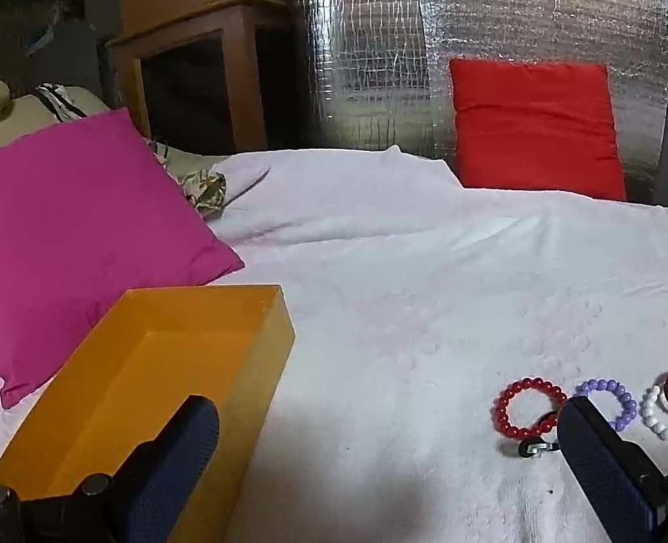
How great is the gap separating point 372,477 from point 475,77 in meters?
0.90

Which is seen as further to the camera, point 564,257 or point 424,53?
point 424,53

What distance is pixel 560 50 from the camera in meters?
0.77

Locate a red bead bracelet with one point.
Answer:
(528, 409)

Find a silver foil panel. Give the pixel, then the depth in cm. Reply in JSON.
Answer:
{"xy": [483, 35], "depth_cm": 81.6}

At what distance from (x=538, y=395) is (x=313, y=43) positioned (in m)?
1.00

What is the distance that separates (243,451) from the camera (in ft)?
0.87

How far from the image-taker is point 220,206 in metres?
0.64

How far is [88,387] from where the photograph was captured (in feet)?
1.10

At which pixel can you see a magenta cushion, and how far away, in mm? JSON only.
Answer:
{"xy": [68, 236], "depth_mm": 420}

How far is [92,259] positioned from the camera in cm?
42.8

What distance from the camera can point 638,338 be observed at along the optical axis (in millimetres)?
309

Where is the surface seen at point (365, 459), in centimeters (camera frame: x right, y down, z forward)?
(2.0, 13.6, 26.5)

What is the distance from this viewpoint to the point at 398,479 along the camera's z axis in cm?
24.6

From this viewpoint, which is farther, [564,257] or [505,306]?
[564,257]

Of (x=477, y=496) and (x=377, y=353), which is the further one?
(x=377, y=353)

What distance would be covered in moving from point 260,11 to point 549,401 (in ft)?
3.25

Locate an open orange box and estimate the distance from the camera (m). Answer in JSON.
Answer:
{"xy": [152, 398], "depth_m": 0.341}

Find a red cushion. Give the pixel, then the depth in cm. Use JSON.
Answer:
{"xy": [535, 132], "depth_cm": 75.5}

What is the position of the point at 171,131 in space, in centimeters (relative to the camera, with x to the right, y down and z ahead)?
(-44.6, -37.4, 96.2)

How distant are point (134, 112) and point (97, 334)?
82.6 centimetres

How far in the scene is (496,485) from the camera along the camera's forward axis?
226mm

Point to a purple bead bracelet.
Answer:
[607,401]
